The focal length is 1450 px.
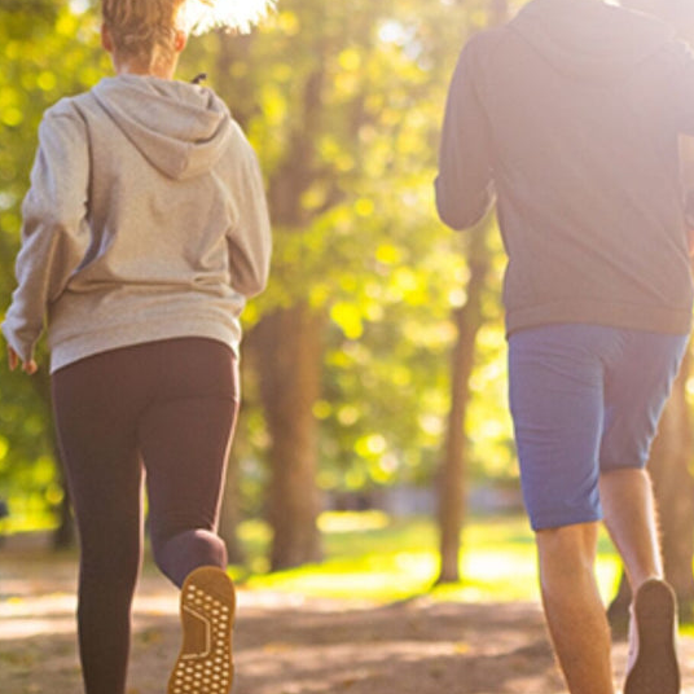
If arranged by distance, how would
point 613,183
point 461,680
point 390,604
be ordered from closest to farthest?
point 613,183 < point 461,680 < point 390,604

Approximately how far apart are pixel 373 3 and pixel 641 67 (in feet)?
39.4

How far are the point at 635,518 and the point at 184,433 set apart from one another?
121cm

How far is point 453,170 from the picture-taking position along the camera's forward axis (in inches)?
151

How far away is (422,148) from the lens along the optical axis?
1745cm

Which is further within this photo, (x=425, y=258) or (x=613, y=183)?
(x=425, y=258)

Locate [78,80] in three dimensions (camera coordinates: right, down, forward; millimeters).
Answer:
(-2755, -2729, 14853)

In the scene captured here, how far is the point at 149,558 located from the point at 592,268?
2468 cm

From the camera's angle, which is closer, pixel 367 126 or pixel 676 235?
pixel 676 235

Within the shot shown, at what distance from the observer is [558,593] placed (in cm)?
353

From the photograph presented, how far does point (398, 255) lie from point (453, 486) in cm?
316

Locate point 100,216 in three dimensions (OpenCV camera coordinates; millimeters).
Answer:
(-659, -348, 3872)

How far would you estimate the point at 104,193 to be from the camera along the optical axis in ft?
12.7

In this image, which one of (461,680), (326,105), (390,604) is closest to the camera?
(461,680)

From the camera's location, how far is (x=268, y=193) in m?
18.7

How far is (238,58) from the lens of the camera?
582 inches

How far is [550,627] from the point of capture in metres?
3.54

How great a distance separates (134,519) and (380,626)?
6929mm

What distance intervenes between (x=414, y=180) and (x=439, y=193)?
43.0 feet

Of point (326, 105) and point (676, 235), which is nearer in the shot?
point (676, 235)

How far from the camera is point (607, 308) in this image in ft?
11.7

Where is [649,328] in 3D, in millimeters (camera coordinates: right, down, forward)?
(762, -47, 3638)

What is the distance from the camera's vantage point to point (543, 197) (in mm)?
3665
